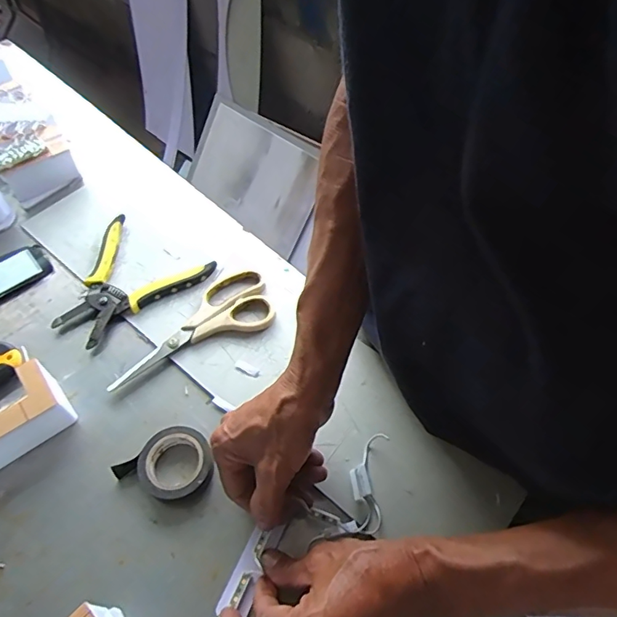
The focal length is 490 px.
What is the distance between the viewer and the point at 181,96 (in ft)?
5.23

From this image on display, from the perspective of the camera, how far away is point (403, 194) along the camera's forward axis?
29.8 centimetres

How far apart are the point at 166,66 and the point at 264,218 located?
63.6 cm

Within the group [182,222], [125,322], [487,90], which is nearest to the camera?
[487,90]

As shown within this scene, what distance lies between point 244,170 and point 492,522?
1264 mm

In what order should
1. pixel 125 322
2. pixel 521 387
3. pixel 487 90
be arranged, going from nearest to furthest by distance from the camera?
pixel 487 90 → pixel 521 387 → pixel 125 322

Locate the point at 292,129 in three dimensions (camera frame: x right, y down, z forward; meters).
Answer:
(-0.046, -0.508, 1.396)

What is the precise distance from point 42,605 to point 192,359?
227 mm

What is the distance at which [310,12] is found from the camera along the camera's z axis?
1.23m

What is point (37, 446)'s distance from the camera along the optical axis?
0.44 m

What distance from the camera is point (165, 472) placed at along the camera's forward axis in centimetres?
42.9

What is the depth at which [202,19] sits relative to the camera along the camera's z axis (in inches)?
58.06

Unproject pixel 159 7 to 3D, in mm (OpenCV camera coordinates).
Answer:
(-455, -920, 1504)

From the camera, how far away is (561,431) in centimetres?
26.0

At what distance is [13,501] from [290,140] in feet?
3.85

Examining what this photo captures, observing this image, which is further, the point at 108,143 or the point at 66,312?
the point at 108,143

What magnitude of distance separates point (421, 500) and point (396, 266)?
0.692ft

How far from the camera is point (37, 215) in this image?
2.000 ft

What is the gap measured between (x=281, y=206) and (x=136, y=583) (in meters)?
1.15

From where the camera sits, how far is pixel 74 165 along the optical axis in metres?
0.63

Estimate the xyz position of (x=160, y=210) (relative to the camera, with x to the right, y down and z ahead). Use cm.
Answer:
(-18.4, -12.1, 61.0)

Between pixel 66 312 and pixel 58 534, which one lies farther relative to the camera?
pixel 66 312

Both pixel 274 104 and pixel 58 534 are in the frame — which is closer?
pixel 58 534
